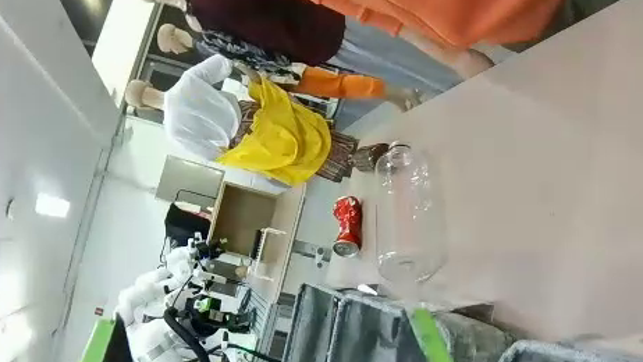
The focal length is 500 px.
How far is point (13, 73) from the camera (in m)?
2.94
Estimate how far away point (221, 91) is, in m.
2.53
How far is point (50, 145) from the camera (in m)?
3.90
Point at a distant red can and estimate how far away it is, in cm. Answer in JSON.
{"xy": [347, 226], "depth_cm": 99.1}
